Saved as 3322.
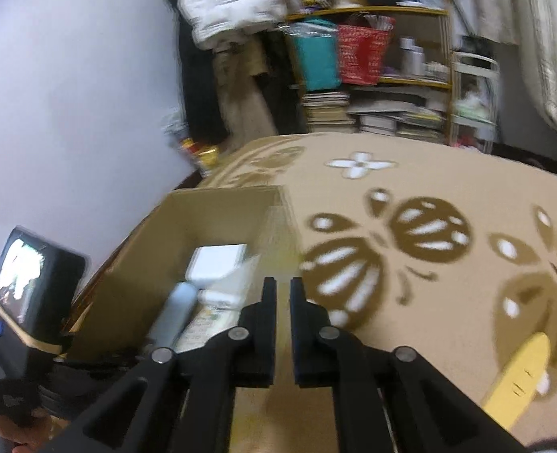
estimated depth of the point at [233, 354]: 6.8 cm
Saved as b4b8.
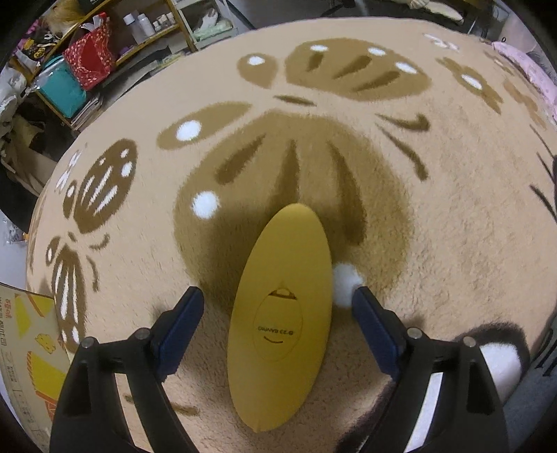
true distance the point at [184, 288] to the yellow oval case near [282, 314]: 6.4 cm
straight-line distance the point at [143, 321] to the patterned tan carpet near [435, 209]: 21.2 cm
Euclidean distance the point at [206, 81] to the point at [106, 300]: 24.7 cm
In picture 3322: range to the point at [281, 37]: 91.8 cm
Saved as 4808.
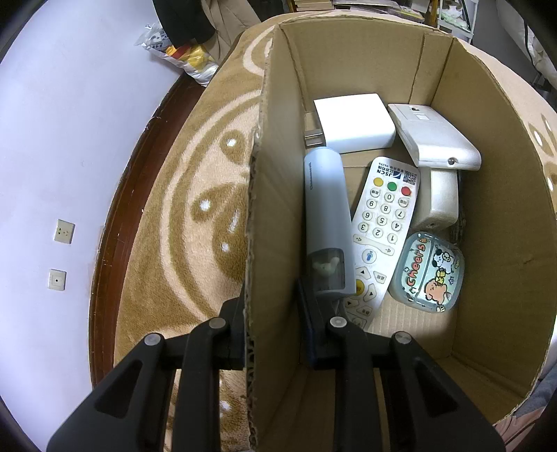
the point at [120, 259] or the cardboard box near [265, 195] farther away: the point at [120, 259]
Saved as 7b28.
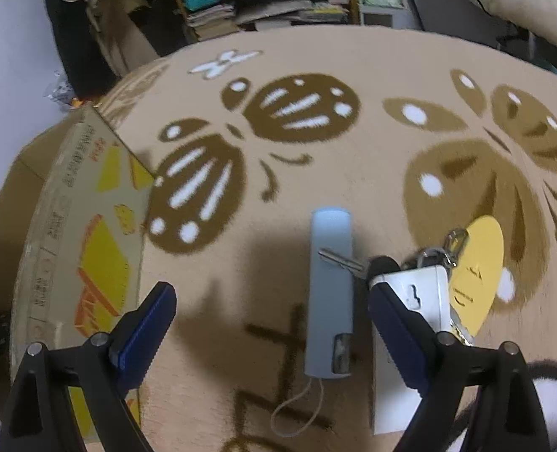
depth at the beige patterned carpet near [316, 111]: 23.5 cm
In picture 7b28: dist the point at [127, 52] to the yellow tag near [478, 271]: 121.3 cm
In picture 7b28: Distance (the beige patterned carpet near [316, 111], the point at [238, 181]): 10.4 cm
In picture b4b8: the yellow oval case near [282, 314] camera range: 10.6 cm
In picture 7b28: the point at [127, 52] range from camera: 74.2 cm
